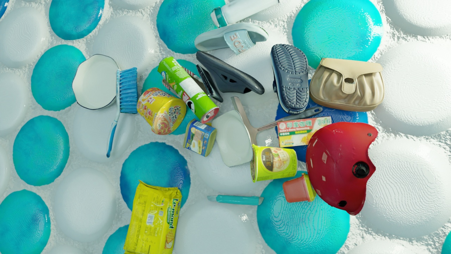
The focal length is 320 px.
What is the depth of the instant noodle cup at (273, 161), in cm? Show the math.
Opposite edges: (250, 163), (297, 162)
True size across the line of sight ≈ 13.6 cm
Size in the image = √((297 - 250)² + (163 - 162)²) = 47 px
Distance from the camera = focal length · true size / size in the image = 320 · 13.6 / 47 = 92.6 cm
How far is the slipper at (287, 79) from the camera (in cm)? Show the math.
Opposite edges: (288, 44), (293, 114)
True size across the line of sight ≈ 21.2 cm
Size in the image = √((293 - 288)² + (114 - 44)²) = 70 px
Distance from the camera = focal length · true size / size in the image = 320 · 21.2 / 70 = 96.9 cm
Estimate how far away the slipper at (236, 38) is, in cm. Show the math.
Opposite edges: (198, 49), (265, 31)
True size across the line of sight ≈ 22.4 cm
Size in the image = √((265 - 198)² + (49 - 31)²) = 69 px
Distance from the camera = focal length · true size / size in the image = 320 · 22.4 / 69 = 103.9 cm
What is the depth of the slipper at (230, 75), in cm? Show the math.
Opposite edges: (196, 57), (263, 93)
True size across the line of sight ≈ 24.4 cm
Size in the image = √((263 - 196)² + (93 - 57)²) = 76 px
Distance from the camera = focal length · true size / size in the image = 320 · 24.4 / 76 = 102.7 cm
